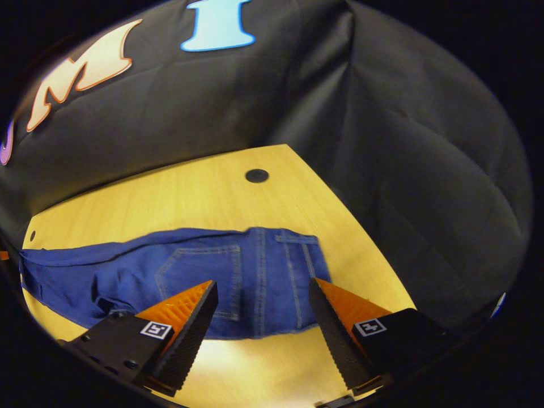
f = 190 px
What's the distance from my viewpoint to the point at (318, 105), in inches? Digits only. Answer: 20.4
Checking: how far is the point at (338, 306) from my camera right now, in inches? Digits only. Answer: 3.6
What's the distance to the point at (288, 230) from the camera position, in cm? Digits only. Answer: 28.2
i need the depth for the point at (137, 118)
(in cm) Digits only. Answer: 30.0
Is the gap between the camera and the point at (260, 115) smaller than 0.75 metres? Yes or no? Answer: Yes.
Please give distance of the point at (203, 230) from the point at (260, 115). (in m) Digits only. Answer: 0.390
